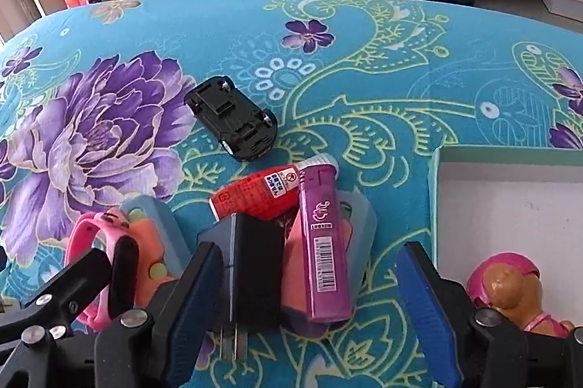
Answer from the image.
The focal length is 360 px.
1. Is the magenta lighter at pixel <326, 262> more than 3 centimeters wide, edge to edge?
Nope
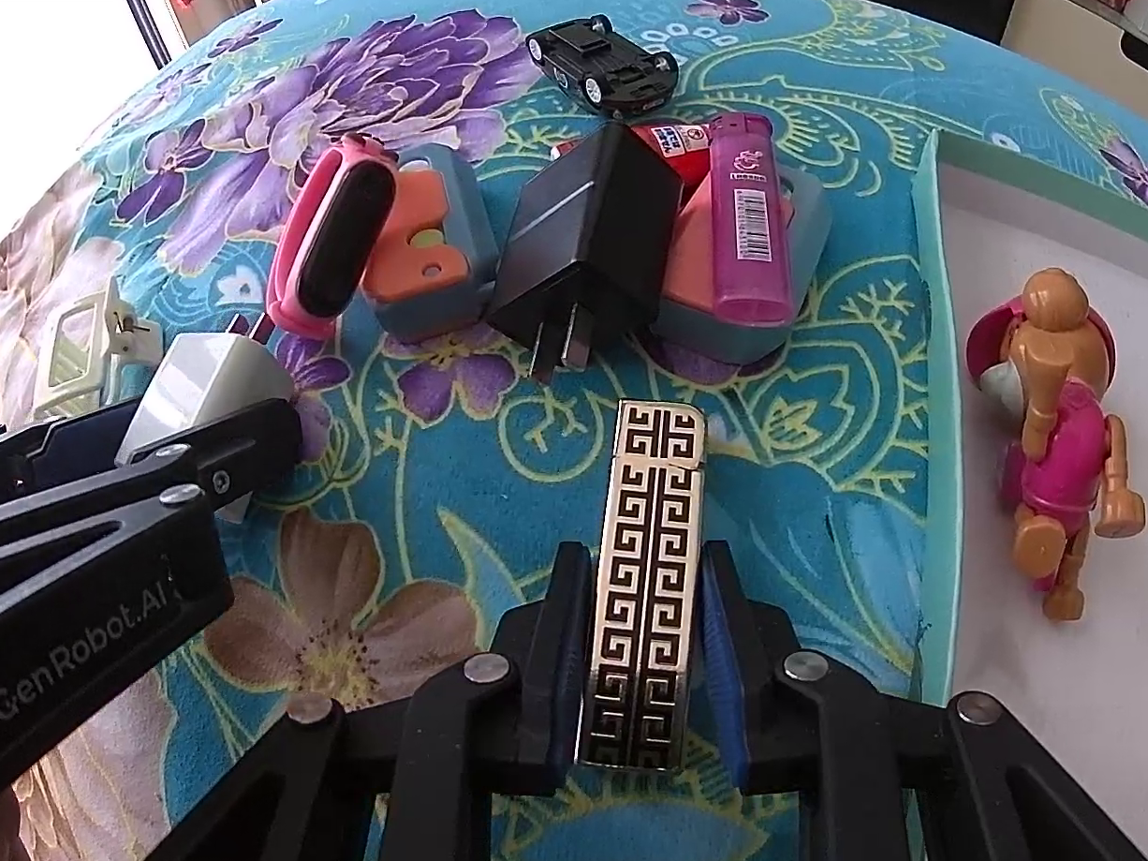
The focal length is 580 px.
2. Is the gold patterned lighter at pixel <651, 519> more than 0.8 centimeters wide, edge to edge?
Yep
